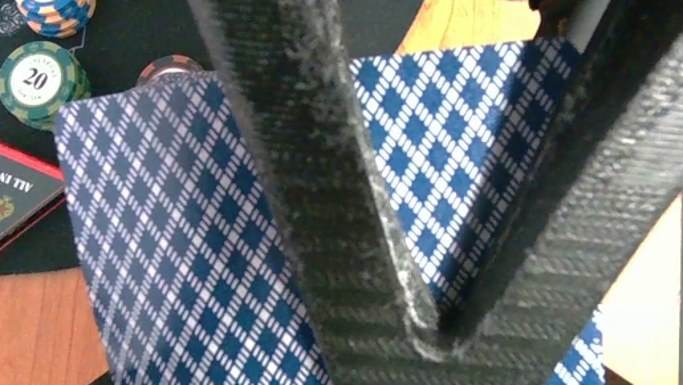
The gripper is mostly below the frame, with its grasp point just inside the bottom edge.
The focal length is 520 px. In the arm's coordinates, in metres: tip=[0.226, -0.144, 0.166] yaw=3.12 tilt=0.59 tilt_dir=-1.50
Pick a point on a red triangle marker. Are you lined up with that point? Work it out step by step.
Red triangle marker: pixel (5, 194)
Going straight down, the gripper lands at: (362, 368)
Offset right in the picture ≈ -0.190 m
Offset up in the picture ≈ 0.053 m
Picture right, in the arm's axes = (cos(yaw), sin(yaw)) = (cos(3.12), sin(3.12)) = (-1.000, 0.022)
Picture up, in the arm's axes = (-sin(yaw), cos(yaw)) = (-0.022, -1.000)
Move = offset right × picture right + offset up × picture up = -0.190 × (-1.000, 0.022) + 0.053 × (-0.022, -1.000) = (0.189, -0.057) m
Goal = tip + move = (0.226, -0.144) + (0.189, -0.057) = (0.415, -0.201) m
Length of the move = √(0.189² + (-0.057)²) = 0.197 m
Lined up (within 0.02 m)? 0.197 ≥ 0.02, so no
